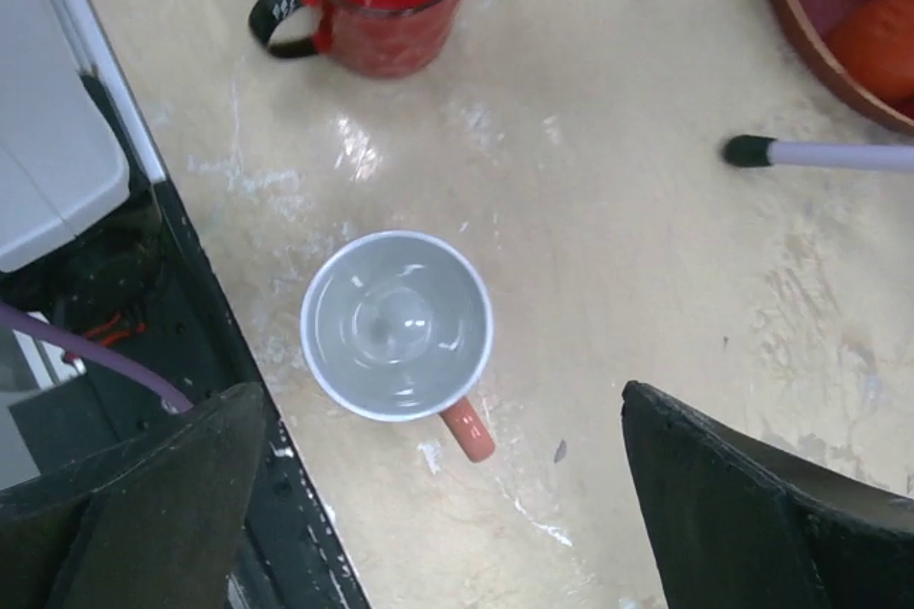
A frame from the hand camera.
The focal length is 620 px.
Query: If the arm picks up the orange mug near (897, 44) and sets it down on the red mug near (388, 12), is its sideways motion in the image leftward?
Result: yes
Query: To grab the red mug near (388, 12) from the side while staying clear of the orange mug near (897, 44), approach from its right or left side, camera's view?
Result: left
